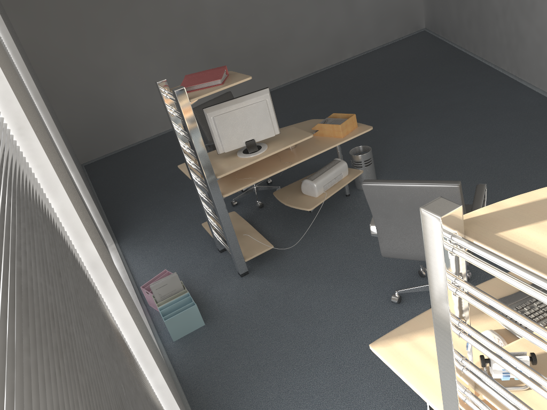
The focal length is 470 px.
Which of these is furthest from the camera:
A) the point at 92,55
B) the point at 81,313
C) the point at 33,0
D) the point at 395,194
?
the point at 92,55

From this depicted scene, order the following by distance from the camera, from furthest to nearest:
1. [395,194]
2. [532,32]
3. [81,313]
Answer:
1. [532,32]
2. [395,194]
3. [81,313]

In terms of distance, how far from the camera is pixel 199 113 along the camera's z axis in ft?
15.1

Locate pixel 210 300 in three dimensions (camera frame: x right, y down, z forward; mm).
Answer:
(-483, 739, 3649)

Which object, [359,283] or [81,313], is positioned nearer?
[81,313]

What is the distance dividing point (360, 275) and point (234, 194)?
2102 mm

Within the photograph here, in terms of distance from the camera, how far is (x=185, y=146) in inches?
145

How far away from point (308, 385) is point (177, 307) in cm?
117

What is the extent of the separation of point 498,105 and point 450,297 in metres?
4.88

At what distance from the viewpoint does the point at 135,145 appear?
760 cm

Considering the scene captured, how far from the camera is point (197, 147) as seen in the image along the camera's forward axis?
3.27 metres

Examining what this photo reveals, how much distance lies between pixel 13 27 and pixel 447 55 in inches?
249

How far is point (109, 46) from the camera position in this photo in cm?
698

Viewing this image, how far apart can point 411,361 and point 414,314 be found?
4.10 feet

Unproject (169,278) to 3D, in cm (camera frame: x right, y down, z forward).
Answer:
(-77, 54, 349)

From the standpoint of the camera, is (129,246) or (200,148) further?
(129,246)

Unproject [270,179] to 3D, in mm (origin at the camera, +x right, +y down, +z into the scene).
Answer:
(-32, -275, 5130)

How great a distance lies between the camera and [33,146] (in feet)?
5.24

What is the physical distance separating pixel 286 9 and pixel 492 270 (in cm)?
774

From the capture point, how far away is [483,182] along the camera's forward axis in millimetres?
4122

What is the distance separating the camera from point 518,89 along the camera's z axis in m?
5.67

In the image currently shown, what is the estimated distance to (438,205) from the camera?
3.89 ft

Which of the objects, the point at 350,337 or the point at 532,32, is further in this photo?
the point at 532,32
